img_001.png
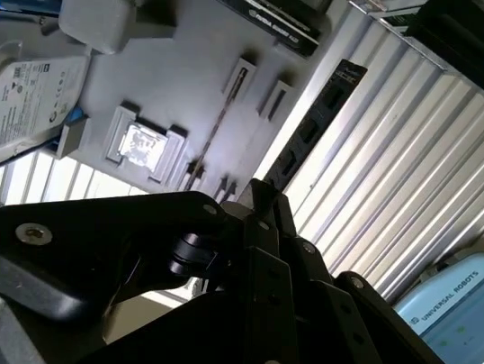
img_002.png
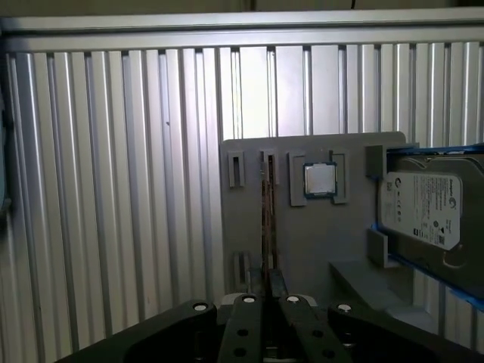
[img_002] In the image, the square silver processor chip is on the right.
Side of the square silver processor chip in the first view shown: left.
